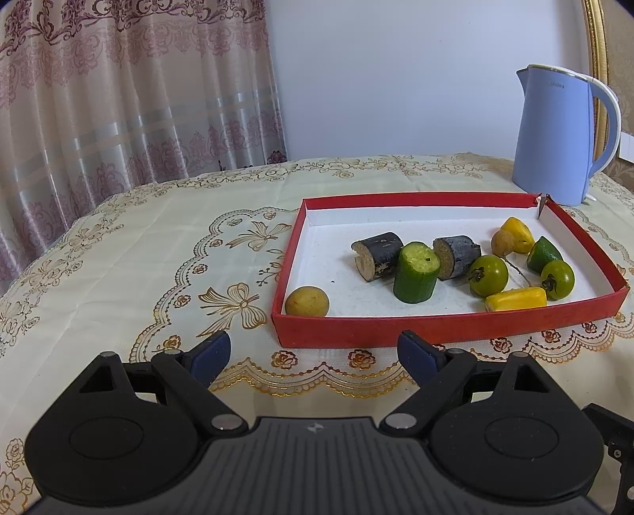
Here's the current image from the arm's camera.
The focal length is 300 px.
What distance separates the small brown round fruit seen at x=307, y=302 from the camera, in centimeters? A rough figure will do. Roughly 21cm from the viewpoint.
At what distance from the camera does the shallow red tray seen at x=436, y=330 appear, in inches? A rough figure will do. The camera is 7in from the shallow red tray seen at x=436, y=330.
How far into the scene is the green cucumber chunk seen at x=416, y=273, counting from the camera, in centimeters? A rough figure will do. Close to 21cm.
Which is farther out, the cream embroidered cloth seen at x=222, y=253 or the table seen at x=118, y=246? The table is deeper.
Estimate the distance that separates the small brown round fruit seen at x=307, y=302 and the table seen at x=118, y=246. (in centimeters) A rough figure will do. ~34cm
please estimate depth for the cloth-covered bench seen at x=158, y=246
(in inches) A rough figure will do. Close to 14in.
